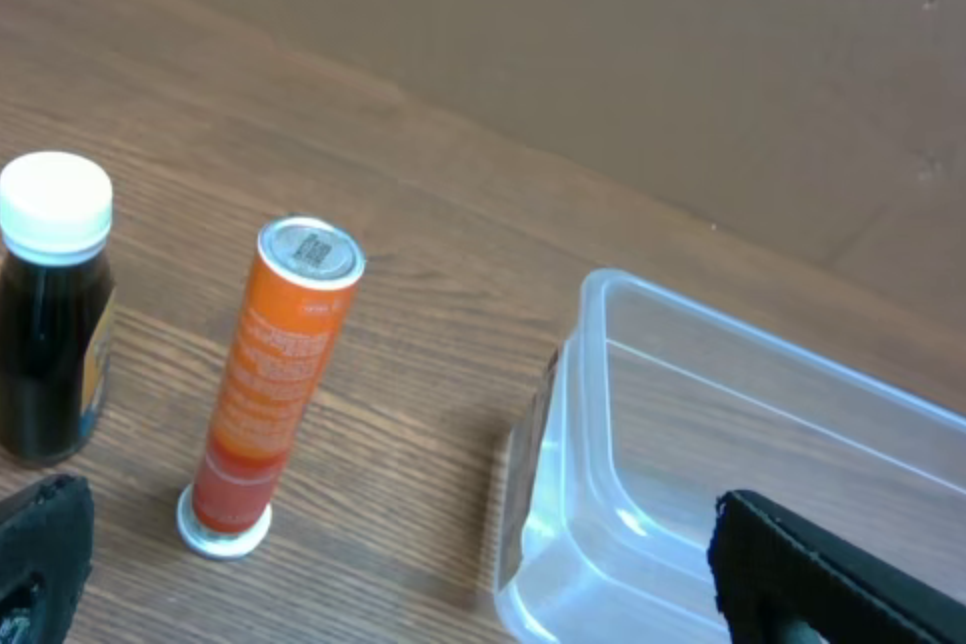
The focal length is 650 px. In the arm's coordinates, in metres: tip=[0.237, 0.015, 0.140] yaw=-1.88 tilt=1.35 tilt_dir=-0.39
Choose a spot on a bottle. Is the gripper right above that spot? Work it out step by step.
Bottle: pixel (53, 293)
Where the gripper would land: below the picture
Offset right in the picture ≈ -0.082 m
Offset up in the picture ≈ 0.090 m
Picture right, in the arm's axes = (cos(yaw), sin(yaw)) = (cos(-1.88), sin(-1.88)) = (-0.304, -0.953)
Picture up, in the arm's axes = (-sin(yaw), cos(yaw)) = (0.953, -0.304)
Move = offset right * picture right + offset up * picture up = -0.082 * (-0.304, -0.953) + 0.090 * (0.953, -0.304) = (0.111, 0.051) m
Goal = tip + move = (0.237, 0.015) + (0.111, 0.051) = (0.348, 0.066) m
Distance to move = sqrt(0.111^2 + 0.051^2) = 0.122 m
Lined up (within 0.02 m)? 0.122 >= 0.02, so no
